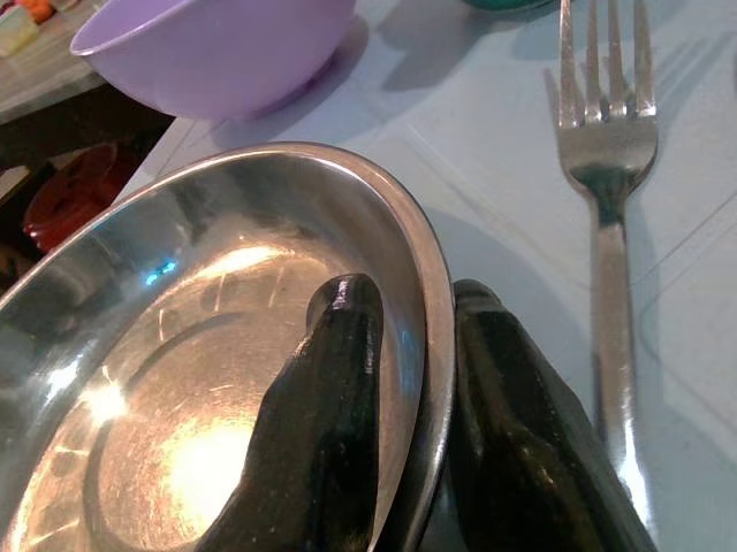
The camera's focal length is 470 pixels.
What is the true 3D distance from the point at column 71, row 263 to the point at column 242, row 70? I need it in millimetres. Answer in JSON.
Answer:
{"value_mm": 94}
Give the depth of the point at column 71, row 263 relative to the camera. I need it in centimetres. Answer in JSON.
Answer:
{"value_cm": 16.8}
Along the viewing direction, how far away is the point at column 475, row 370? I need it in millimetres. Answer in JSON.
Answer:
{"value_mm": 71}
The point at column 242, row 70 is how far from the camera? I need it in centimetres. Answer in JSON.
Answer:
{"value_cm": 17.2}
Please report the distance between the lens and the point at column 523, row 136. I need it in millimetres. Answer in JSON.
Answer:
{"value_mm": 141}
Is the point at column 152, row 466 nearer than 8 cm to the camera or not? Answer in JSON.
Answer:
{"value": false}
